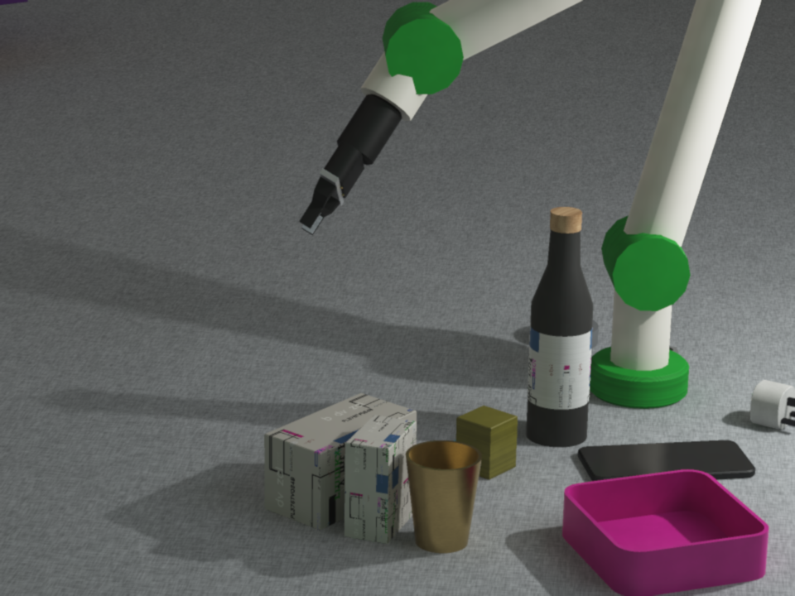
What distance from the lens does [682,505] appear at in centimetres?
195.1

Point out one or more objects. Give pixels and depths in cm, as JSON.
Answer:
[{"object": "plug", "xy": [773, 405], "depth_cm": 212.9}, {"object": "phone", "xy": [667, 459], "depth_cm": 204.9}]

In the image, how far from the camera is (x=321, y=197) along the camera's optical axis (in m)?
2.131

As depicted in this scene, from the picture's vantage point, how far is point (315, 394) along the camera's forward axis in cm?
221.5

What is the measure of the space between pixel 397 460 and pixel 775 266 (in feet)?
2.966

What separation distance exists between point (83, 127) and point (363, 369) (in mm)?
1071

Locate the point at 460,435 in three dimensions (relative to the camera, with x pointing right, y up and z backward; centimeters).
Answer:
(6.0, -13.0, -202.7)

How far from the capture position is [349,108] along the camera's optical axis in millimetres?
3341

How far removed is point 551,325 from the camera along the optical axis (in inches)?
80.90

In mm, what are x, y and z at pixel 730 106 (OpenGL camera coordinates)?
(526, 302, -3394)

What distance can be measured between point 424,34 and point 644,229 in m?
0.294

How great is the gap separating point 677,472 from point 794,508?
0.120 metres

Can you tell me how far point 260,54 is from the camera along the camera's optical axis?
368.9 centimetres

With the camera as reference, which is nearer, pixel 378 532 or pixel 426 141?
pixel 378 532

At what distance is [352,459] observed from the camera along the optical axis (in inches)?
73.64

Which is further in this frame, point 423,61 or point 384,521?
point 423,61

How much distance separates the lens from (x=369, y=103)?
7.095 feet
